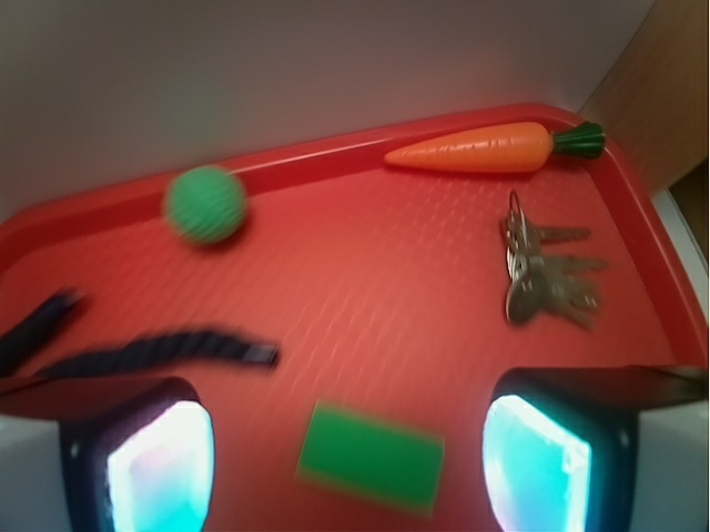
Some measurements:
How far is the keys from me, looking through this camera, in centimetres? 19.4 centimeters
camera to the spot at pixel [236, 130] distance pls
Use centimetres. 19.4 centimeters
Quick one: depth of the green block, in centimetres? 16.4 centimeters
Tell me the distance between the spot at pixel [78, 345] and the carrot at [488, 147]. Use centimetres. 25.0 centimeters
